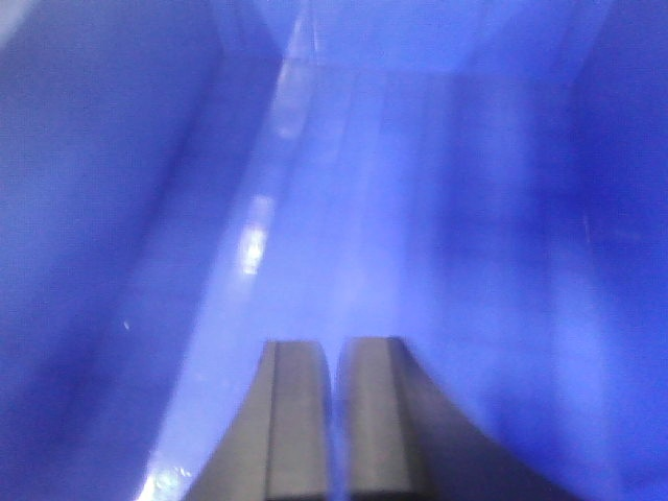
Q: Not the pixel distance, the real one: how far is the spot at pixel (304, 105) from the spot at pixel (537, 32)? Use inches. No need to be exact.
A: 8 in
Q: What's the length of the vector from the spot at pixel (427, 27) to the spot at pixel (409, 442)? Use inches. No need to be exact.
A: 15 in
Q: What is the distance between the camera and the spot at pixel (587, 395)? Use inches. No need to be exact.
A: 12 in
